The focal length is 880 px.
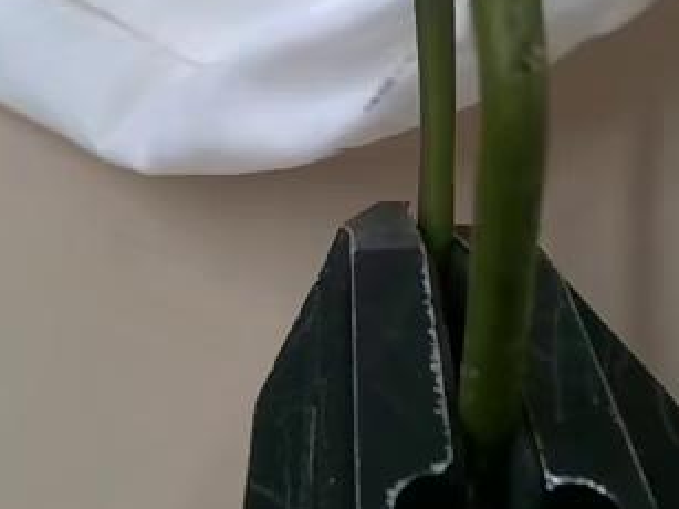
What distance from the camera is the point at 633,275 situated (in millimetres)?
143

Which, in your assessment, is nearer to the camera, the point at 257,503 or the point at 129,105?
the point at 257,503

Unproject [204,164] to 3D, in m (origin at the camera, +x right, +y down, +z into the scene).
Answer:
(-0.027, -0.018, 0.177)

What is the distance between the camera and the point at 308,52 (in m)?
0.156

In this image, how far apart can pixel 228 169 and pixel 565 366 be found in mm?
116

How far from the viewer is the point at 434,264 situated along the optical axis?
77 mm

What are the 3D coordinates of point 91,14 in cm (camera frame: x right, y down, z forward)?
(-6.1, -5.9, 21.4)

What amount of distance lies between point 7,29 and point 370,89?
124 mm

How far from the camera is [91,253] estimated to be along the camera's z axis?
7.87 inches

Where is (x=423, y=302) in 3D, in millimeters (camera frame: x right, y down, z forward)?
(7, 4, 71)

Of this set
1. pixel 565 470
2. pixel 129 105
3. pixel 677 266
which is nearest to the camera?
pixel 565 470

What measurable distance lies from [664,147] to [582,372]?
8.9 cm

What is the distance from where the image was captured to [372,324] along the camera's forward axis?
6.9 centimetres

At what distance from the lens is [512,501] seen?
0.210 ft

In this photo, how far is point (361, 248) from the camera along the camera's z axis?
0.255 ft

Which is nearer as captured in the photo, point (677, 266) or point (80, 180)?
point (677, 266)

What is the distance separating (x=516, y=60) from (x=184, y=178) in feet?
0.469

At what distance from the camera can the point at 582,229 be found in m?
0.147

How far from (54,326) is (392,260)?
0.144m

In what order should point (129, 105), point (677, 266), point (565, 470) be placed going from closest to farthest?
point (565, 470) < point (677, 266) < point (129, 105)

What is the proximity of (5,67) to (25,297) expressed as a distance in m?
0.061

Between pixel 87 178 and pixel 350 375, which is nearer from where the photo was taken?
pixel 350 375

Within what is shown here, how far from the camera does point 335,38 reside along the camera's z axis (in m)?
0.151
